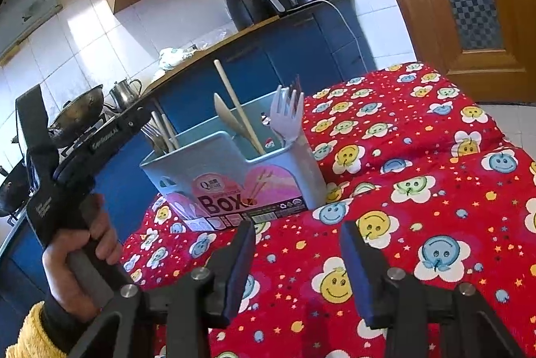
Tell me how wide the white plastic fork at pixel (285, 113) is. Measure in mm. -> ~26 millimetres
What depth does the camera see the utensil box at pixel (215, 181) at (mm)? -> ~235 millimetres
